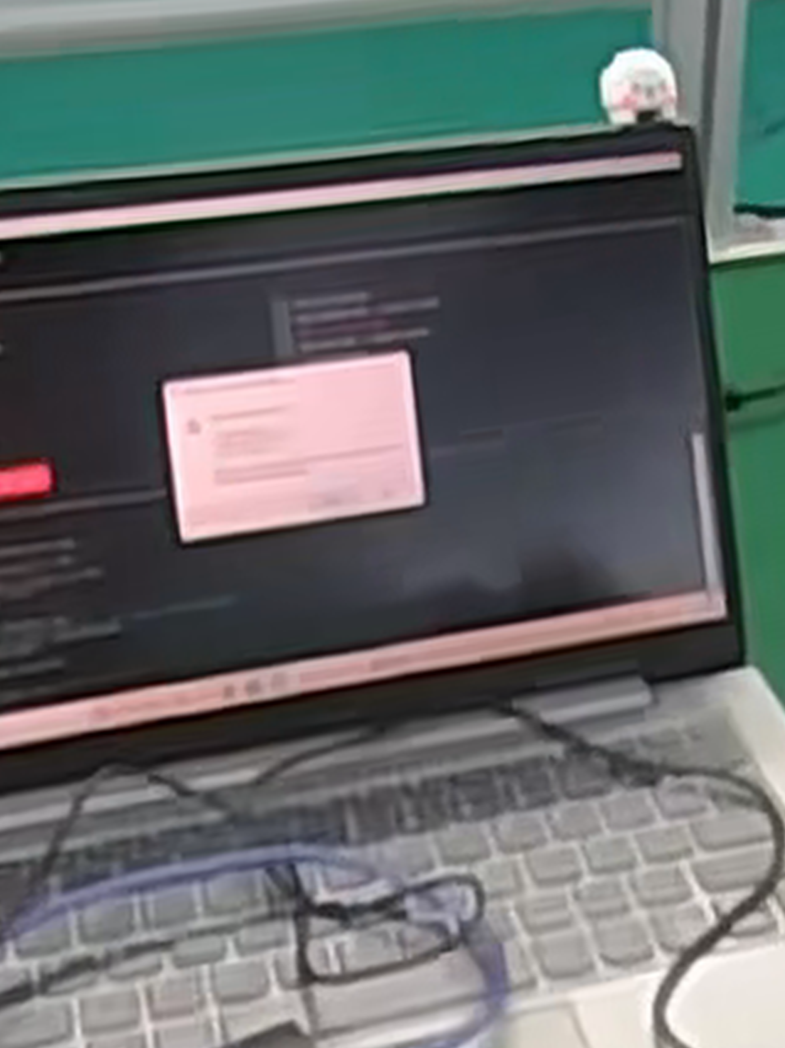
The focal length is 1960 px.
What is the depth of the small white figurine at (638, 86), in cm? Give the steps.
Opposite edges: (598, 86), (678, 86)
Actual span ≈ 2.9 cm
Span in pixels = 678 − 598 = 80 px
Depth = focal length × actual span ÷ span in pixels = 1960 × 2.9 ÷ 80 = 71.0 cm
